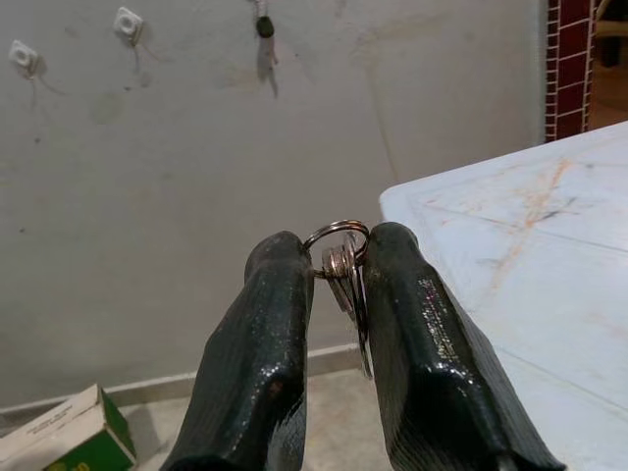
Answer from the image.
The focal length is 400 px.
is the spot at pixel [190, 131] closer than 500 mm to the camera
no
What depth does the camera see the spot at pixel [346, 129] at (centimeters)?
around 82.9 cm
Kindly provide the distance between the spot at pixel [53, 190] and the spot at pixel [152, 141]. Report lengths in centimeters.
around 27.6 cm
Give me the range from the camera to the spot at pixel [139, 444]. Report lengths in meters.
around 1.158 m
